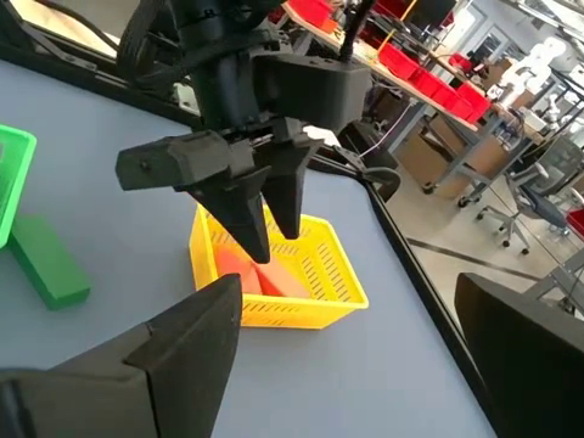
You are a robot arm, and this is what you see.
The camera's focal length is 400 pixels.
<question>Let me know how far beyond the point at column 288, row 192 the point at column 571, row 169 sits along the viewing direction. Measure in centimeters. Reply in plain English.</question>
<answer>Around 331.7 centimetres deeper.</answer>
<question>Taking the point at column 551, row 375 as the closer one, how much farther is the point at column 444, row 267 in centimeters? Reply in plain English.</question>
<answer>I'd say 261.8 centimetres.</answer>
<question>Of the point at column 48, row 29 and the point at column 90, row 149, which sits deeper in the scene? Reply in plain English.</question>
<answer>My answer is the point at column 48, row 29.</answer>
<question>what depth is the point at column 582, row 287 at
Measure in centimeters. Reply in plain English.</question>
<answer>I'd estimate 223.4 centimetres.</answer>
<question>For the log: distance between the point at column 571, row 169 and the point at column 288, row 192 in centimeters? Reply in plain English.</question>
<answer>Around 427.7 centimetres.</answer>
